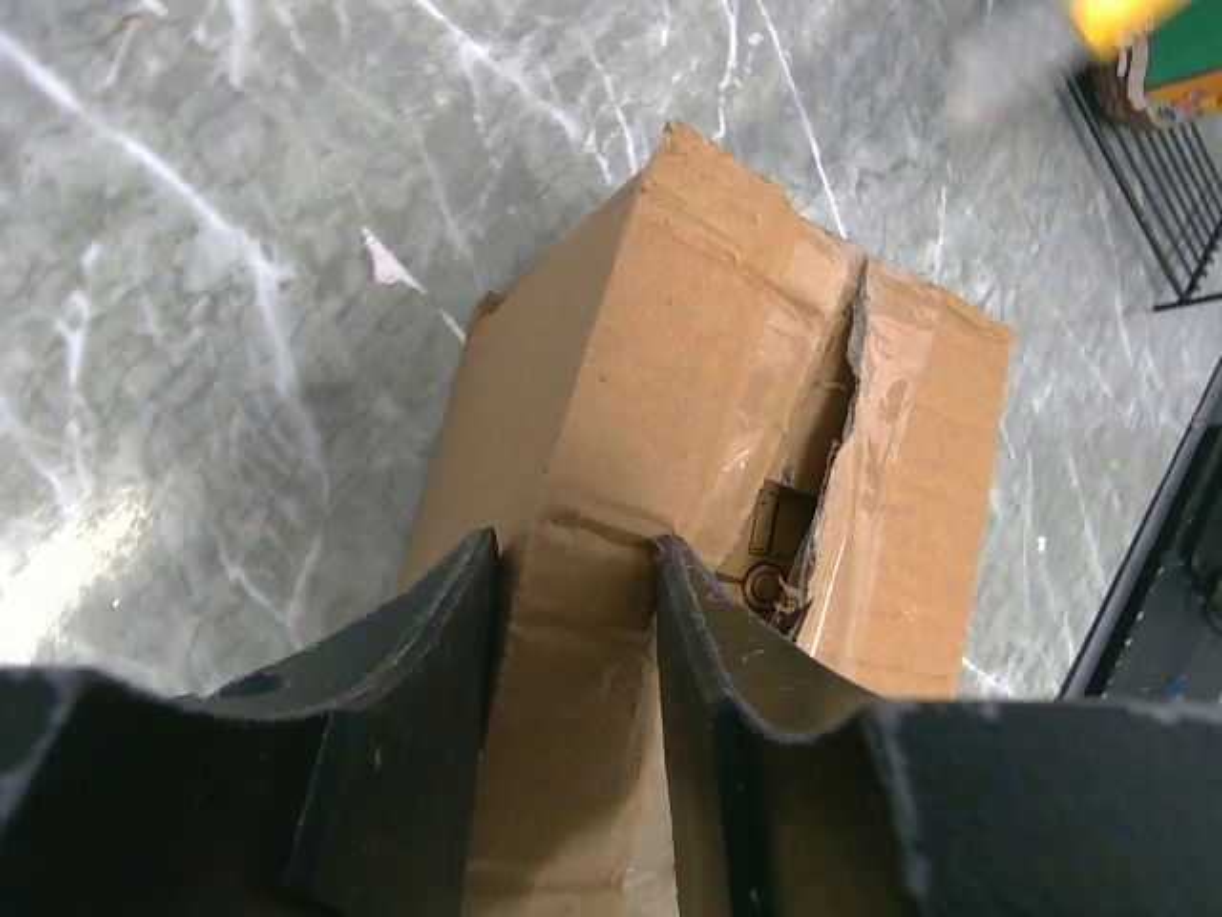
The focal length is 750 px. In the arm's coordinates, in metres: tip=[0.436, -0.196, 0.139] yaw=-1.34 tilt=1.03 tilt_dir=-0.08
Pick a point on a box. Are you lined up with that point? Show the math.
Box: at (659, 377)
Spot straight below the gripper: (578, 552)
Error right in the image ~ 0.011 m
Error up in the image ~ 0.034 m
Image right, in the arm's axes = (cos(yaw), sin(yaw)) = (cos(-1.34), sin(-1.34)) = (0.229, -0.973)
Image up, in the arm's axes = (-sin(yaw), cos(yaw)) = (0.973, 0.229)
Move = error right * image right + error up * image up = 0.011 * (0.229, -0.973) + 0.034 * (0.973, 0.229) = (0.036, -0.003) m
Goal = tip + move = (0.436, -0.196) + (0.036, -0.003) = (0.472, -0.199) m
Length of the move = sqrt(0.036**2 + (-0.003)**2) = 0.036 m
Lined up (within 0.02 m)? 0.036 >= 0.02, so no
